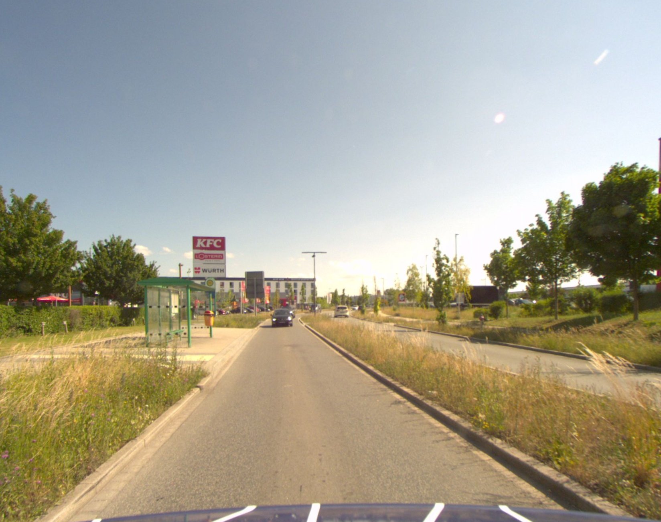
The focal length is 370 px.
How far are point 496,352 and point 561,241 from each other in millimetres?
13596

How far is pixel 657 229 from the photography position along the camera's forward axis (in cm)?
1905

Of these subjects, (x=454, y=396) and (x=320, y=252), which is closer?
(x=454, y=396)

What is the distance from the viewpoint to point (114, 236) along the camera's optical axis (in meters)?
26.3

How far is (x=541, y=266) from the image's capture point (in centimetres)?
2519

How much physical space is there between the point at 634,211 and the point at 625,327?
5.69 m

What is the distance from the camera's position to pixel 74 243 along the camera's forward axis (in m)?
17.2

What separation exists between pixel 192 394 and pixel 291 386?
83.9 inches

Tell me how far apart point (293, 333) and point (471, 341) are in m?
10.4

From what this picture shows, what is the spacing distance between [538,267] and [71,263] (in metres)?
27.7

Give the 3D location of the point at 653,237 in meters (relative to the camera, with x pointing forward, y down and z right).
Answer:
(18.00, -0.91, 15.02)

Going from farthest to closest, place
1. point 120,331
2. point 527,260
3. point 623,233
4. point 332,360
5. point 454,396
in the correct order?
point 527,260 > point 120,331 > point 623,233 > point 332,360 > point 454,396

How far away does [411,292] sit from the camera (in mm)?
50481

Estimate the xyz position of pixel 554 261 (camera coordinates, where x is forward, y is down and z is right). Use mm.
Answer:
(24814, 181, 14621)

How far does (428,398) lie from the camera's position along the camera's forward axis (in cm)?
549

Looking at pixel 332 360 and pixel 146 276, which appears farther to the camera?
pixel 146 276

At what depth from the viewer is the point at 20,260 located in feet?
48.4

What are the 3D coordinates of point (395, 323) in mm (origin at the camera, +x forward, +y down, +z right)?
(32833, 5754, 5888)

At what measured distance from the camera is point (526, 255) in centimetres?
2631

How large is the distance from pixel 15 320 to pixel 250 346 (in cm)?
992

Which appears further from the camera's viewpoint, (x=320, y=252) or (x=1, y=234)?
(x=320, y=252)

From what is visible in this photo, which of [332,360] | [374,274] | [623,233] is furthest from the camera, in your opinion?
[374,274]

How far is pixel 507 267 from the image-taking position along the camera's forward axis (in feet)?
95.0
